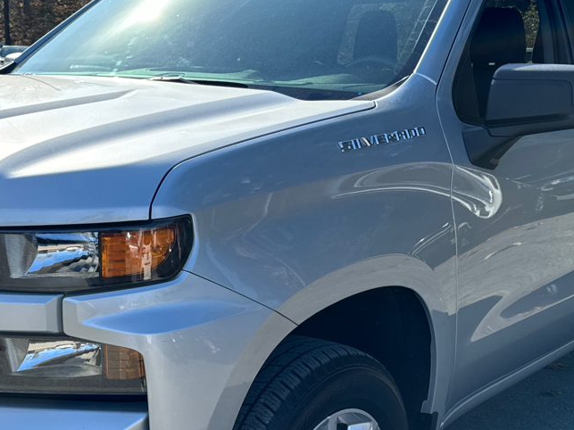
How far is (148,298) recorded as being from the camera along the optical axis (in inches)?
78.7

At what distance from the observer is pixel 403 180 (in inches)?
107

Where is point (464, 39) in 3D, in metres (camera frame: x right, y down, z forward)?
(0.54, -0.54, 3.18)

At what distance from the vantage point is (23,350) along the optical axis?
1996 mm

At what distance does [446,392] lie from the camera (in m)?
3.10

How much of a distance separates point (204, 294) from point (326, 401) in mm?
526

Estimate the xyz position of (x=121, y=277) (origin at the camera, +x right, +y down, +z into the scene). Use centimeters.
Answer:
(-34, 13, 201)

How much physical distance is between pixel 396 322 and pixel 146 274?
3.70 ft

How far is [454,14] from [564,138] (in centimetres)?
69

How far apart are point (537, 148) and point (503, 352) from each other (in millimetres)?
702

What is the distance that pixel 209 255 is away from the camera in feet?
6.89

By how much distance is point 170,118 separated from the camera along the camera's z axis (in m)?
2.49

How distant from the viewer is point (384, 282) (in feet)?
8.72

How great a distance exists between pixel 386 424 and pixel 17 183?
4.23 ft

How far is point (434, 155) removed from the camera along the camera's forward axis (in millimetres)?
2871

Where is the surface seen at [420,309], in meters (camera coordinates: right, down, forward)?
(0.39, 0.28, 2.91)

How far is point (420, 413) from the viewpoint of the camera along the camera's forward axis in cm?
305
